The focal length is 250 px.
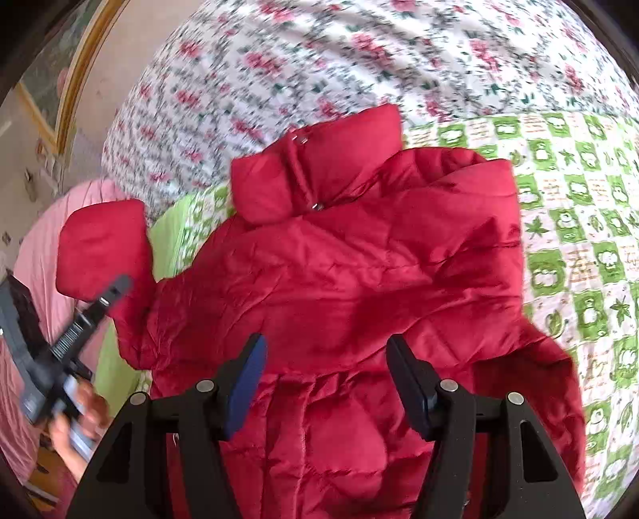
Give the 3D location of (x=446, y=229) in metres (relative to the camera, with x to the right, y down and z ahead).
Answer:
(0.097, -0.035, 0.177)

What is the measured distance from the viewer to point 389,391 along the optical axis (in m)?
0.156

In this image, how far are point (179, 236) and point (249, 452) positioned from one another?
475 millimetres

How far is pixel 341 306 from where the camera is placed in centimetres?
20.1

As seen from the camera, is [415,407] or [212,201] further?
[212,201]

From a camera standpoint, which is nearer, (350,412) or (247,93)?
(350,412)

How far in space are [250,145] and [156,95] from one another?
22.0cm

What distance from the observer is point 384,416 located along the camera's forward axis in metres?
0.150

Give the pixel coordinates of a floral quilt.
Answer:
(320, 60)

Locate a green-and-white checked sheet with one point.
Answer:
(578, 223)

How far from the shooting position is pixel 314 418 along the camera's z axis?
167 mm

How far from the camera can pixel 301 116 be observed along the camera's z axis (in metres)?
0.311

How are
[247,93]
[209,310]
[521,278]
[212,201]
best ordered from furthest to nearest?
[212,201]
[247,93]
[209,310]
[521,278]

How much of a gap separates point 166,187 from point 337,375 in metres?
0.571

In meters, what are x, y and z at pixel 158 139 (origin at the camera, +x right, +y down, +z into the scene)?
(-0.334, -0.267, 0.356)

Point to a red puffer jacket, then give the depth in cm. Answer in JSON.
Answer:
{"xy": [339, 280], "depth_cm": 21.4}

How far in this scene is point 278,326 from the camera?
19.6 centimetres

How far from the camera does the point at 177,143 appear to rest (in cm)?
36.7

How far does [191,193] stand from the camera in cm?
49.6

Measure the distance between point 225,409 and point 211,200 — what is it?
0.468 m
